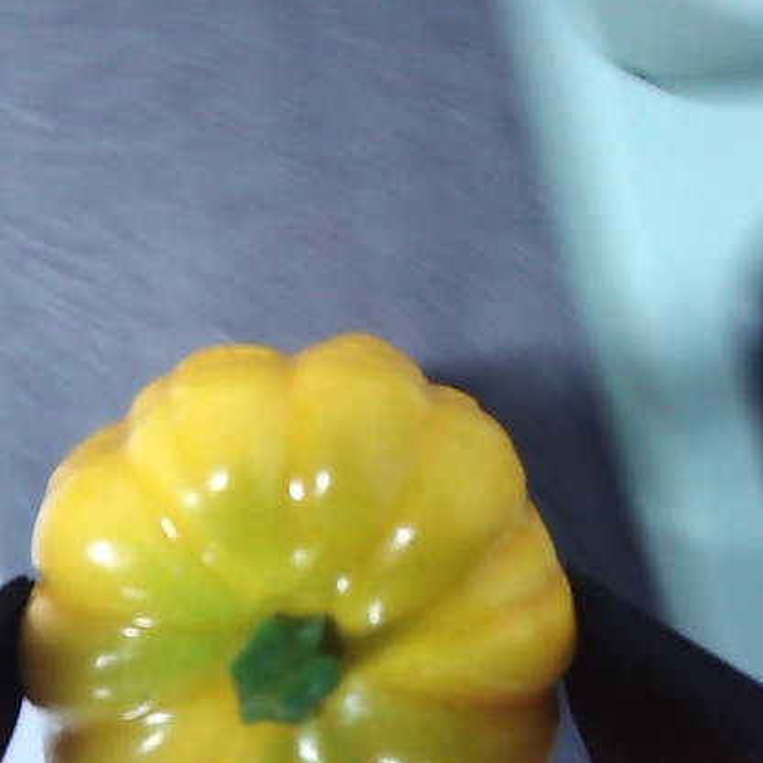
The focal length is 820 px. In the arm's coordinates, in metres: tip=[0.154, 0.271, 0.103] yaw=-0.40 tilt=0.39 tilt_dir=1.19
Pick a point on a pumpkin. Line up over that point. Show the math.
Pumpkin: at (299, 591)
Where the gripper would land: (299, 601)
Gap right in the image ≈ 0.000 m
Gap up in the image ≈ 0.008 m
Image right, in the arm's axes = (cos(yaw), sin(yaw)) = (cos(-0.40), sin(-0.40)) = (0.921, -0.389)
Image up, in the arm's axes = (-sin(yaw), cos(yaw)) = (0.389, 0.921)
Move = gap right · image right + gap up · image up = 0.000 · (0.921, -0.389) + 0.008 · (0.389, 0.921) = (0.003, 0.007) m
Target = tip + move = (0.154, 0.271) + (0.003, 0.007) = (0.157, 0.278) m
Length of the move = √(0.003² + 0.007²) = 0.008 m
Lined up before the move (within 0.02 m)? 0.008 < 0.02, so yes
